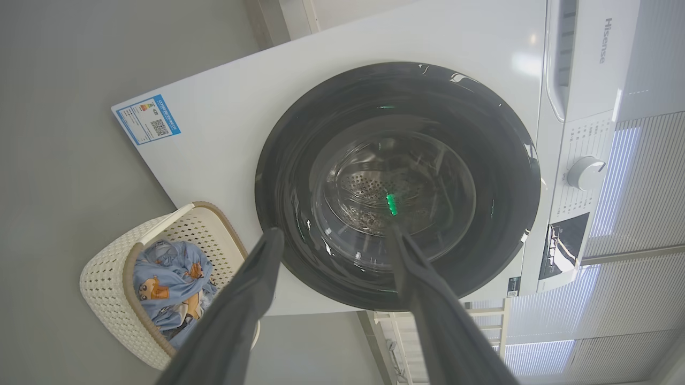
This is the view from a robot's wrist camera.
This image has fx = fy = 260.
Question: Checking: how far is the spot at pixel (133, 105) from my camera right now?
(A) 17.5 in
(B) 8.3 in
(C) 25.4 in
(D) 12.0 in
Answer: A

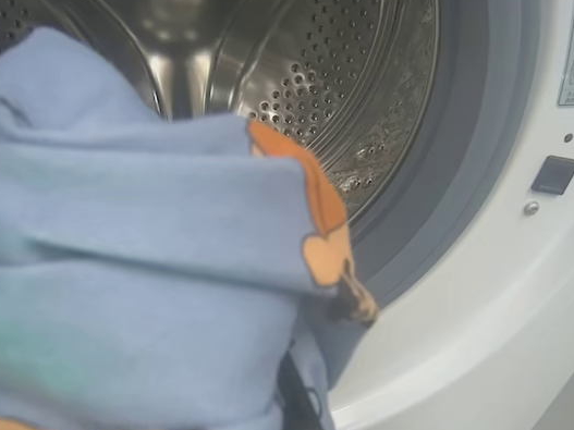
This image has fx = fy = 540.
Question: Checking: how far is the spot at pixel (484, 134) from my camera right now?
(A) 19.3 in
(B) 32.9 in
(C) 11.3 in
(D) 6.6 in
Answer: C

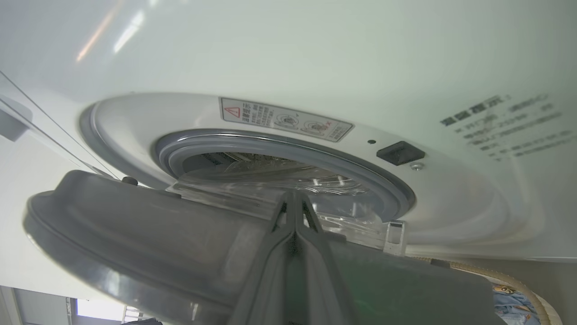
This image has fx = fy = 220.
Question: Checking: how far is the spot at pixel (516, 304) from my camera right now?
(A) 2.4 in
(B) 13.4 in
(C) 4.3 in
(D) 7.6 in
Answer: B

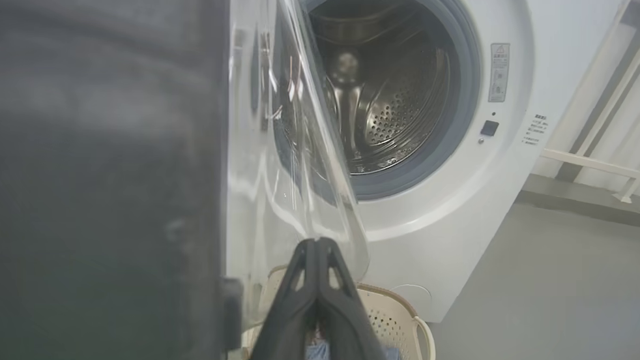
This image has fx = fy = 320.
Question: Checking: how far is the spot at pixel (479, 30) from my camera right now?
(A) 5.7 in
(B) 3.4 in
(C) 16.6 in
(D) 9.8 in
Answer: C

